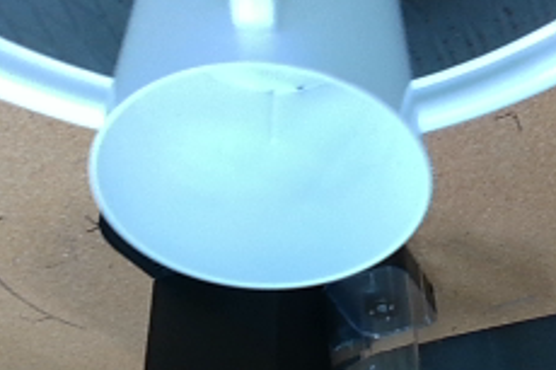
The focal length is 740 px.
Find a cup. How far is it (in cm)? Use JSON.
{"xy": [259, 160], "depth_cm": 21.0}
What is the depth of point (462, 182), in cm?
56.8
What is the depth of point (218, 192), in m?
0.200
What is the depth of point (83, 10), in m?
0.218
